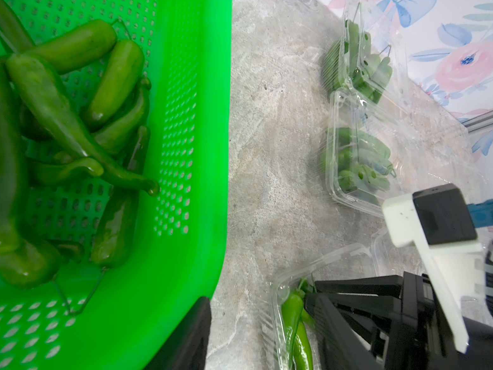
how far the green basket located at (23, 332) from gripper fingers
A. 0.12 metres B. 0.07 metres C. 0.19 metres D. 0.31 metres
A
Which way should I jog the tool to line it up with the curved green pepper located at (37, 81), left or right?
A. right B. left
B
Up or down in my own frame, to aim at the curved green pepper located at (37, 81)?
A. up B. down
A
